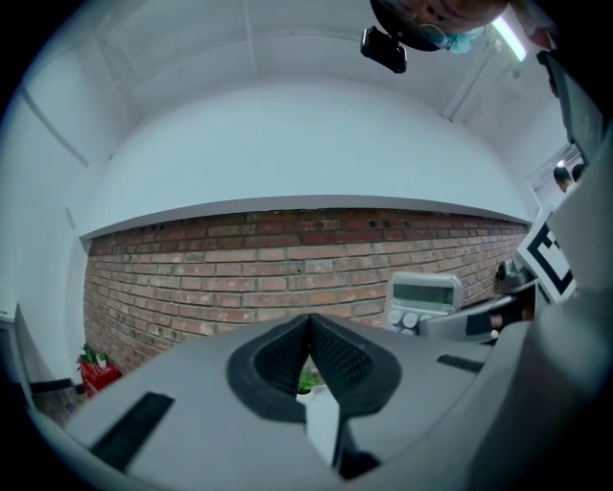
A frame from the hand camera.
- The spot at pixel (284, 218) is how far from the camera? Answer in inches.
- It's 23.8 inches away.
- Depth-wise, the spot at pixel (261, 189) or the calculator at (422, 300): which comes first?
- The calculator at (422, 300) is closer.
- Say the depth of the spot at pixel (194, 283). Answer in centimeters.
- Close to 50.1 centimeters.
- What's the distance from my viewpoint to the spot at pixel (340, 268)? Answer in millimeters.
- Depth: 546 millimeters.
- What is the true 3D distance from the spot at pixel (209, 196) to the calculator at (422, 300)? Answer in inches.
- About 25.6 inches, straight-line.
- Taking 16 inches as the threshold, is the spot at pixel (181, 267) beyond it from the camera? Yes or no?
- yes
